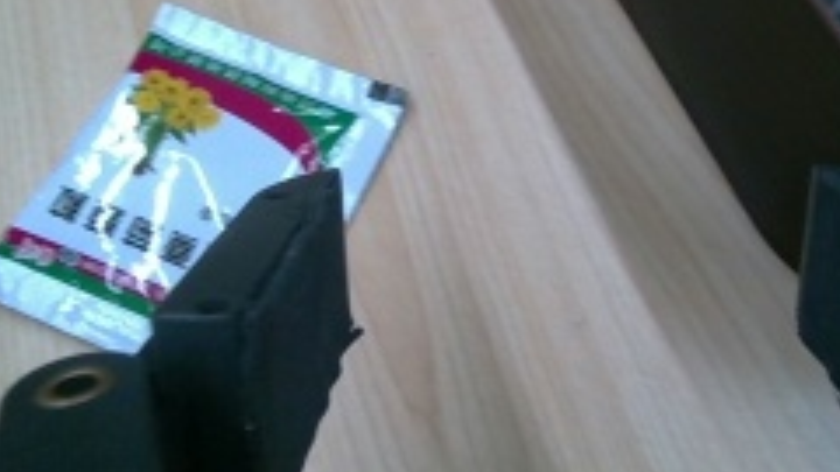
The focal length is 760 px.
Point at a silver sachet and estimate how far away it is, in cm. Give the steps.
Position in the image: (180, 173)
Endpoints: (88, 341), (299, 54)
Span in the image = √((299 − 88)² + (341 − 54)²) = 356 px
Actual span ≈ 8.5 cm
Distance = focal length × actual span / span in the image = 760 × 8.5 / 356 = 18.1 cm
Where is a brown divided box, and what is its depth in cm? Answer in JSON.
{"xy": [680, 43], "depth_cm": 18.7}
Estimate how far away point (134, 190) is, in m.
0.181
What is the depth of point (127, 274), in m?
0.171
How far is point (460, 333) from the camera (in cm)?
16.8
